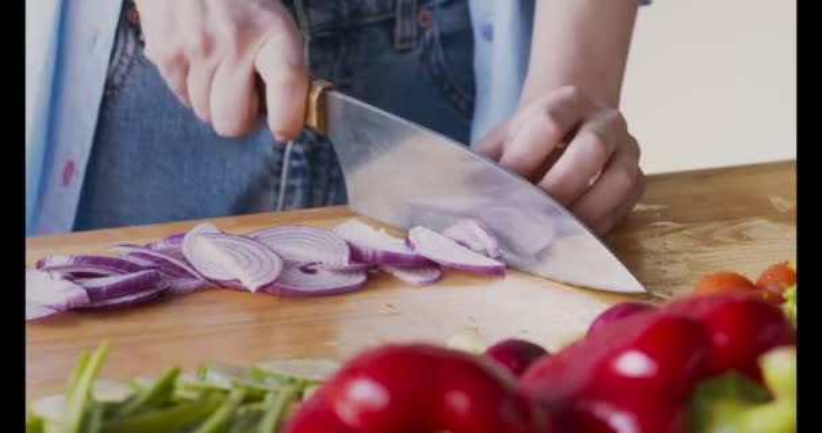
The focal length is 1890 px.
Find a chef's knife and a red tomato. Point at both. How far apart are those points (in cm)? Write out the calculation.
Chef's knife: at (454, 192), depth: about 104.5 cm
Red tomato: at (723, 283), depth: about 92.2 cm
Difference across the image: about 13.6 cm
Depth difference = 104.5 - 92.2 = 12.3 cm
Distance = sqrt(difference across the image^2 + depth difference^2) = sqrt(13.6^2 + 12.3^2) = 18.3 cm
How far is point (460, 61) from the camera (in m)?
1.24
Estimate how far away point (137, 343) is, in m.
0.92
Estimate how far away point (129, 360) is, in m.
0.90
